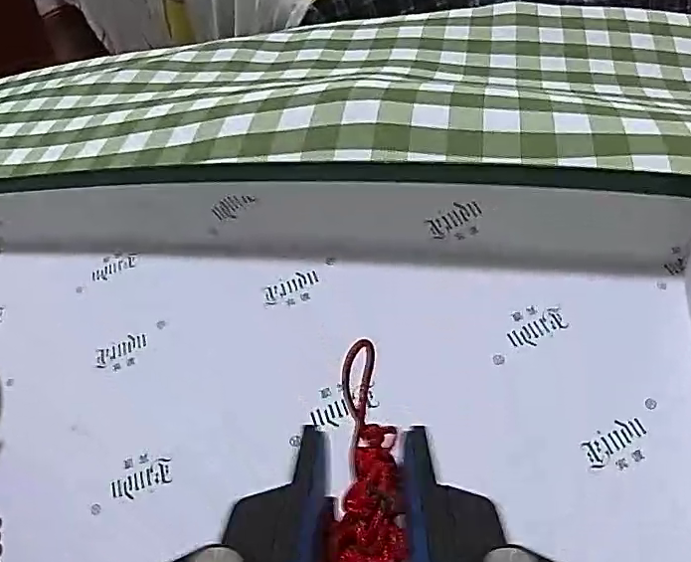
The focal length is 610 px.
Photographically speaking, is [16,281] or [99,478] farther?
[16,281]

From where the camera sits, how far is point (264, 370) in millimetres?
174

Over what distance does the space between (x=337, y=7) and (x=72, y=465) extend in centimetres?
38.7

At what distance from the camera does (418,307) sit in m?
0.18

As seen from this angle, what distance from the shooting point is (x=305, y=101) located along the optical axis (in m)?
0.26

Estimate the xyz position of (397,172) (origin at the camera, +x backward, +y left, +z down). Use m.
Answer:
(-0.179, -0.015, -0.032)

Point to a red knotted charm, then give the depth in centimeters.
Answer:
(365, 519), 11.2 centimeters

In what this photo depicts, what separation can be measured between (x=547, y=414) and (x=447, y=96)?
0.492 ft

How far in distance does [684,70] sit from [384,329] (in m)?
0.26

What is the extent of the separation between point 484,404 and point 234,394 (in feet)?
0.23

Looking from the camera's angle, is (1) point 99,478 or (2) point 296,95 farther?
(2) point 296,95

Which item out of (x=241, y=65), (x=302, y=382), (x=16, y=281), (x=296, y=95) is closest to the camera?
(x=302, y=382)

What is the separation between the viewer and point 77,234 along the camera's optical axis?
223mm

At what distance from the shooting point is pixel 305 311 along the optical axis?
7.38 inches

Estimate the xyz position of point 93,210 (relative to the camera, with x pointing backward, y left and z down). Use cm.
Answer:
(-21.4, 9.3, -2.6)

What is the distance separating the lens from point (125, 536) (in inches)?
5.63

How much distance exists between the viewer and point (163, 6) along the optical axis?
2.069 feet

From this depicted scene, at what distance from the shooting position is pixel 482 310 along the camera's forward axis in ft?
0.58
